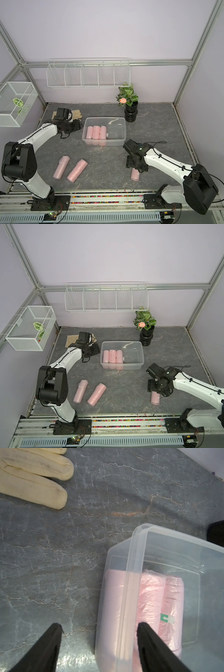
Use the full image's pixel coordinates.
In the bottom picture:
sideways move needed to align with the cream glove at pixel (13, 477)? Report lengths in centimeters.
Left by 10.3 centimeters.

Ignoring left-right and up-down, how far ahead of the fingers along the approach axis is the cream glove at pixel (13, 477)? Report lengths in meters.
0.120 meters.

